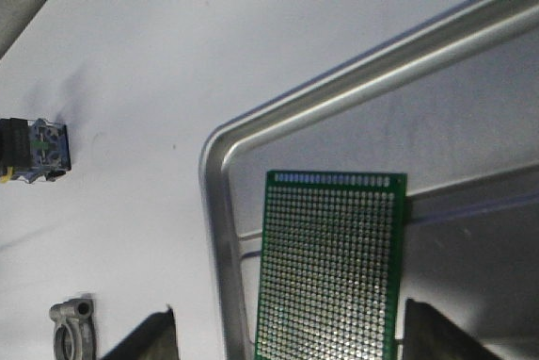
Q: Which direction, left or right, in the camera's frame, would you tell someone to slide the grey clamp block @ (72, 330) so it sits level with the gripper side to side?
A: Right
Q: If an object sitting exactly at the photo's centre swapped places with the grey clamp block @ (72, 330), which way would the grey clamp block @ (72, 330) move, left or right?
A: Right
